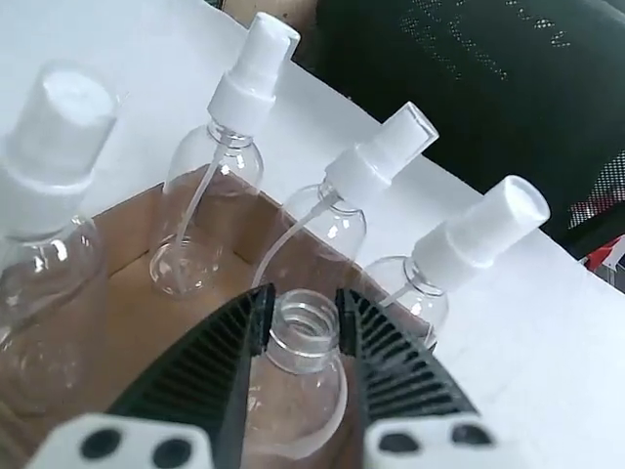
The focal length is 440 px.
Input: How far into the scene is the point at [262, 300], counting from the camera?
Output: 12.9 cm
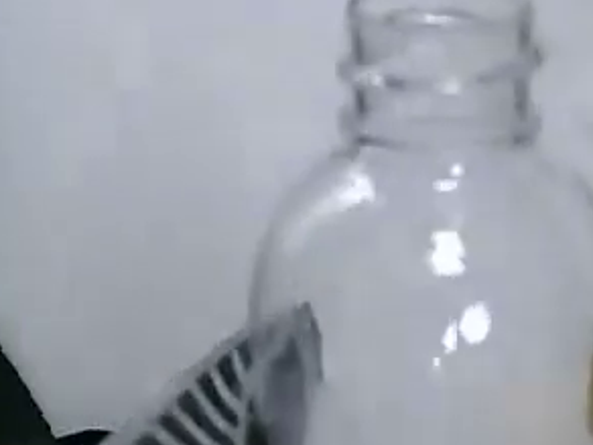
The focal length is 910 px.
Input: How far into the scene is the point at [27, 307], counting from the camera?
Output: 44.7 cm
